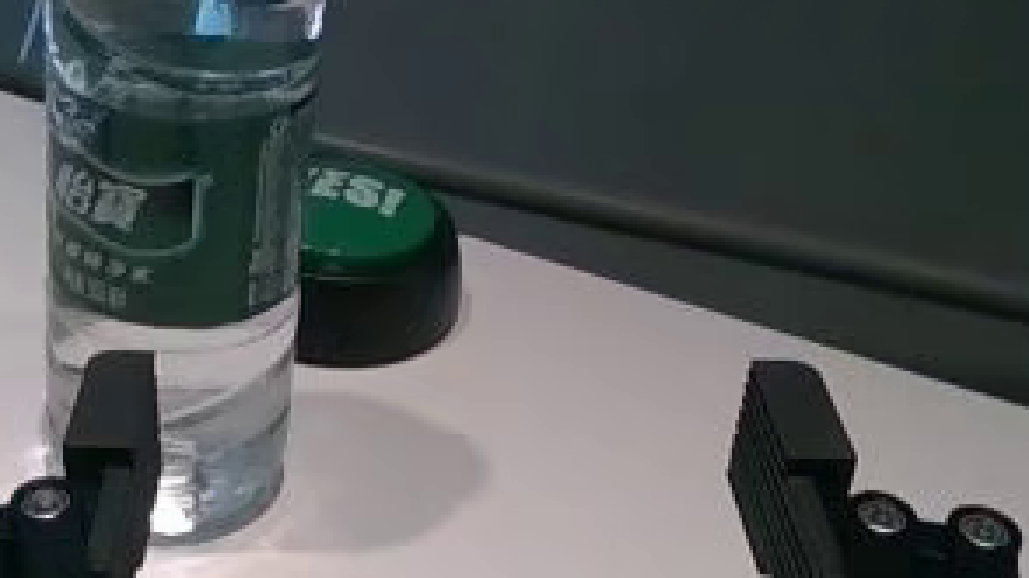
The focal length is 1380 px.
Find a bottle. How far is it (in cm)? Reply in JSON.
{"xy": [183, 8], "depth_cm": 27.2}
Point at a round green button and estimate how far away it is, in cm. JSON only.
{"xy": [369, 218], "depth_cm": 43.0}
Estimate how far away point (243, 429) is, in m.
0.33
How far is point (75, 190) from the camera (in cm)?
29.9
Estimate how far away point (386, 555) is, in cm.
35.1
